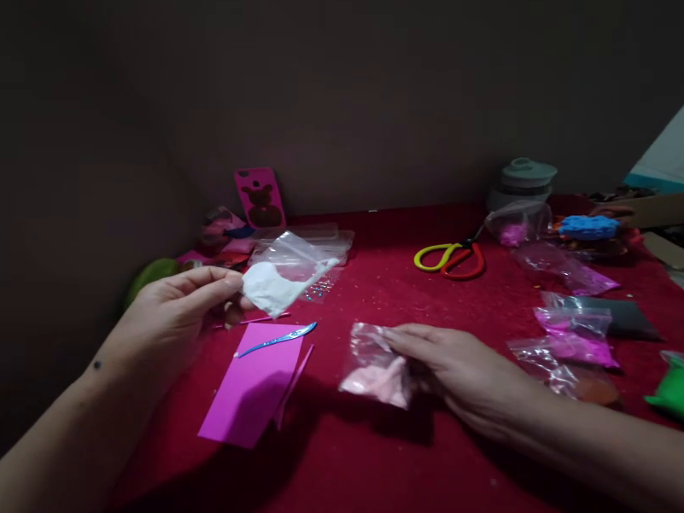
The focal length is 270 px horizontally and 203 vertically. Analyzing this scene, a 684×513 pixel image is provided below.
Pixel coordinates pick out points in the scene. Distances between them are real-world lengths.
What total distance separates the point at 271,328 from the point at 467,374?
0.228 m

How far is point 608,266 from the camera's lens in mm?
381

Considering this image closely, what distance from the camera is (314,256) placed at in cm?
21.8

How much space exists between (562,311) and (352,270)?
9.66 inches

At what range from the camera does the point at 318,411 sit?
25.7 cm

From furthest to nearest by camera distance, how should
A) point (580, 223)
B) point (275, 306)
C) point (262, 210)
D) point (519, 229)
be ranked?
point (262, 210) > point (519, 229) > point (580, 223) > point (275, 306)

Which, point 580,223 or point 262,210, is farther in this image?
point 262,210

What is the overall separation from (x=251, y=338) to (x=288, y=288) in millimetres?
182

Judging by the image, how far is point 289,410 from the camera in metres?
0.260

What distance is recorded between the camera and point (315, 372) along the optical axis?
0.951ft

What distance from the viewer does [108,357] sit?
0.153m

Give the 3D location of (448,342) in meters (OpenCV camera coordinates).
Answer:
(0.083, 0.091, 0.230)

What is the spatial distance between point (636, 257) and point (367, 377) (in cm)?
40.1

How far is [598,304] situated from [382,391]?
0.271 metres

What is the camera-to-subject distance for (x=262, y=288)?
8.21 inches

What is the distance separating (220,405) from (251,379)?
0.042m

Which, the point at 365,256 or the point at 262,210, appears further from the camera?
the point at 262,210

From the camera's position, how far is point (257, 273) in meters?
0.215

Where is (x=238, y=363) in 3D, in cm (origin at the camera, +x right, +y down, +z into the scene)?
(-12.2, 16.5, 30.7)

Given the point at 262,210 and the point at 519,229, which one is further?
the point at 262,210

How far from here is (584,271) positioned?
374 millimetres

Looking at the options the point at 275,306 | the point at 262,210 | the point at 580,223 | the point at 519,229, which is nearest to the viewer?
the point at 275,306

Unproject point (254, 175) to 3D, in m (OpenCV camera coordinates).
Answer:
(-0.167, -0.202, 0.490)
